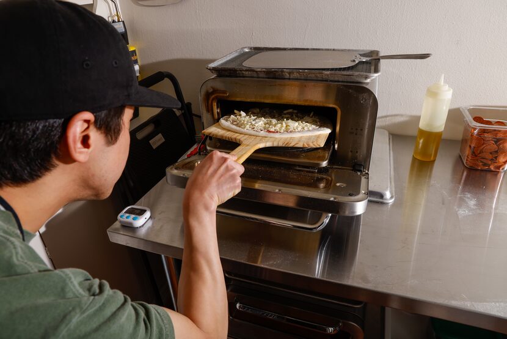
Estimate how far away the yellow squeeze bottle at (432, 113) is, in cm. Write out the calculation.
Edges: (443, 74), (421, 160)
Actual size ≈ 30.9 cm
Size in the image = sqrt((443 - 421)^2 + (160 - 74)^2) = 89 px
Focal length ≈ 340 px
Depth = focal length * actual size / size in the image = 340 * 30.9 / 89 = 118.0 cm
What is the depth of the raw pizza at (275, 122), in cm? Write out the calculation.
Edges: (218, 122), (330, 124)
Actual size ≈ 33.5 cm
Size in the image = sqrt((330 - 218)^2 + (124 - 122)^2) = 112 px
Depth = focal length * actual size / size in the image = 340 * 33.5 / 112 = 101.7 cm
